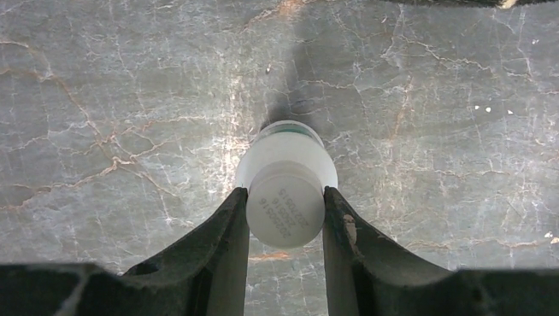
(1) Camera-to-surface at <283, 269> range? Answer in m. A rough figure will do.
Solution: 0.27 m.
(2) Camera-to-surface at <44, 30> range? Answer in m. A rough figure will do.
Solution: 0.22 m.
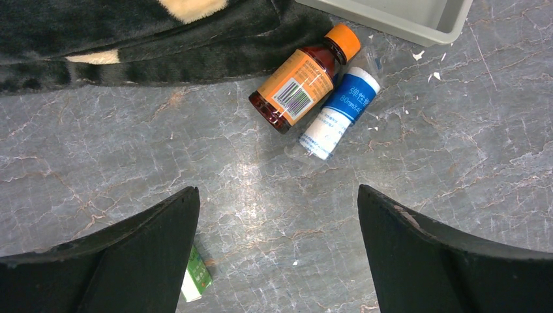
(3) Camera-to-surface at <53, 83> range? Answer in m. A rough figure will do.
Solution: 0.27 m.
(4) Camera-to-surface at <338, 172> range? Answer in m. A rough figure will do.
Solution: 0.27 m.
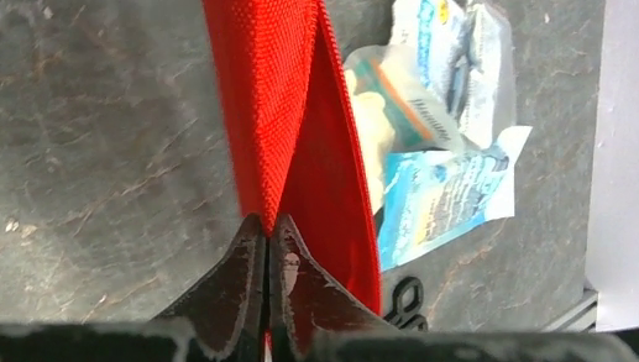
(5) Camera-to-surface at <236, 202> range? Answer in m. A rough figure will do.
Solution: 0.29 m.
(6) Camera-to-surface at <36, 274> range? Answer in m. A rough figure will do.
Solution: 0.22 m.
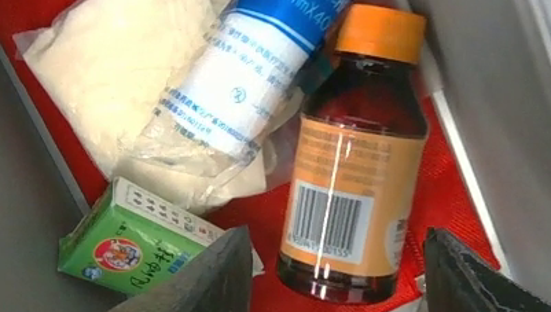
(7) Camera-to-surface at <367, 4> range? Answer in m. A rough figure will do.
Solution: 0.19 m.
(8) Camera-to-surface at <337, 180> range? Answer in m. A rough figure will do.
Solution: 0.19 m.
